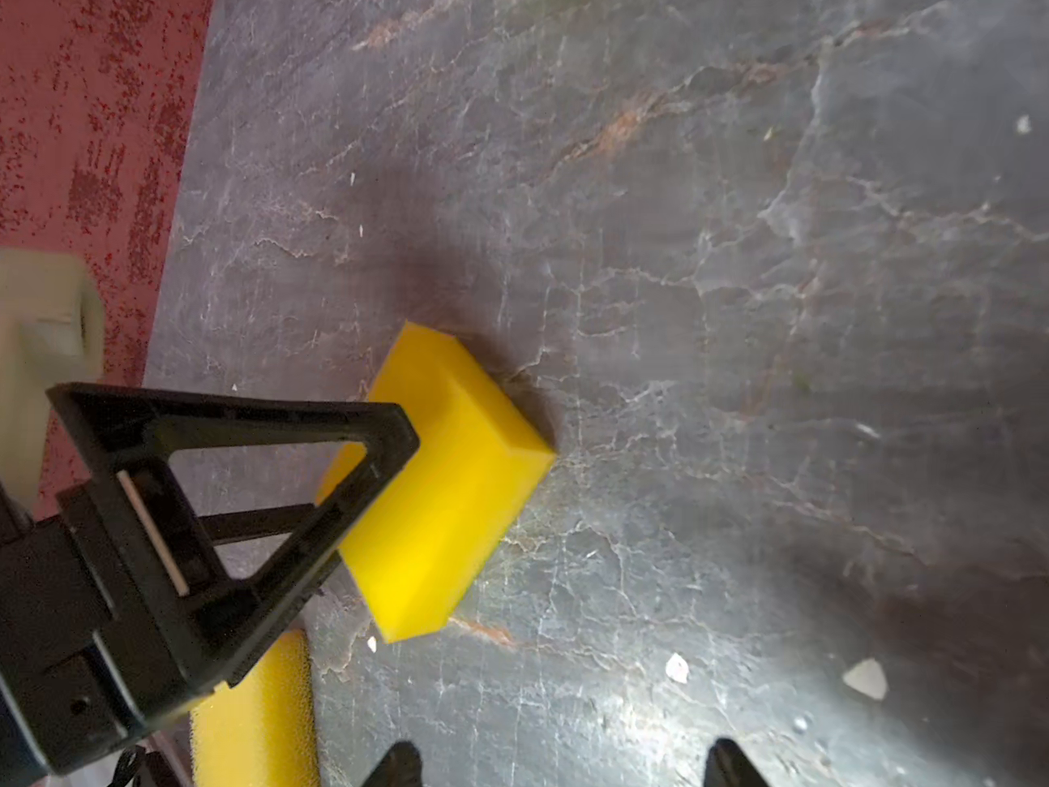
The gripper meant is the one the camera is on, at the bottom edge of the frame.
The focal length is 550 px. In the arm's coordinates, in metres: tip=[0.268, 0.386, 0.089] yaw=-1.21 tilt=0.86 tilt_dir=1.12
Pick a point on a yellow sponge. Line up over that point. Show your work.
Yellow sponge: pixel (252, 725)
Going straight down, the gripper lands at: (715, 682)
Offset right in the image ≈ -0.209 m
Offset up in the image ≈ -0.043 m
Image right, in the arm's axes = (cos(yaw), sin(yaw)) = (cos(-1.21), sin(-1.21)) = (0.353, -0.936)
Image up, in the arm's axes = (-sin(yaw), cos(yaw)) = (0.936, 0.353)
Move = offset right × image right + offset up × image up = -0.209 × (0.353, -0.936) + (-0.043) × (0.936, 0.353) = (-0.114, 0.180) m
New position = tip + move = (0.268, 0.386) + (-0.114, 0.180) = (0.154, 0.566) m
Distance to move = √((-0.114)² + 0.180²) = 0.213 m
Lined up before moving (within 0.02 m)? 0.213 ≥ 0.02, so no
